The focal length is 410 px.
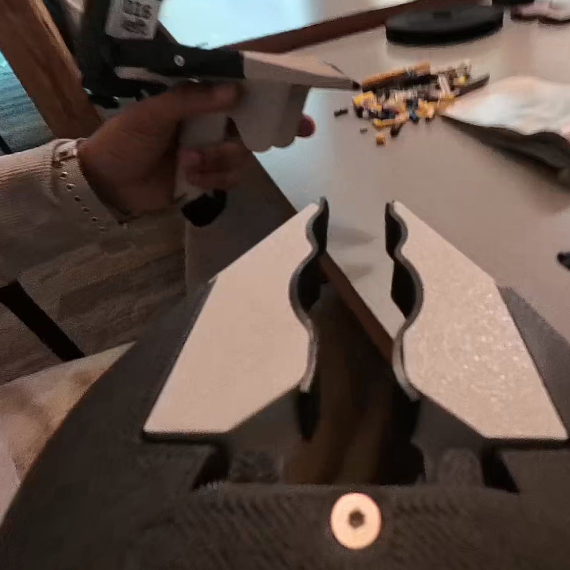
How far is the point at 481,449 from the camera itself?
0.061 meters

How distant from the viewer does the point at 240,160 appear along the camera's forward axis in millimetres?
295

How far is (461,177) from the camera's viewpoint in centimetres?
28.4

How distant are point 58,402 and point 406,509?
26.2 centimetres

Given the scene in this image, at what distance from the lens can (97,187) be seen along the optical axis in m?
0.306

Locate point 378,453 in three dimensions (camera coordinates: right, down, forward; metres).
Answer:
(0.042, 0.070, 0.177)

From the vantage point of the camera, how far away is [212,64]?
0.233 metres

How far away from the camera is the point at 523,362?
7.0cm

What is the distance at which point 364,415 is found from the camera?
192mm

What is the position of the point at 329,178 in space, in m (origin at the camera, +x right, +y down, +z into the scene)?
(0.041, -0.090, 0.329)

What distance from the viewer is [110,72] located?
28.5cm

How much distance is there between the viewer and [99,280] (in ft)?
5.184

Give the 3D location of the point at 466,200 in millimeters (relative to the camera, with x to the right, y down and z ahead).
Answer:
(129, -60, 262)
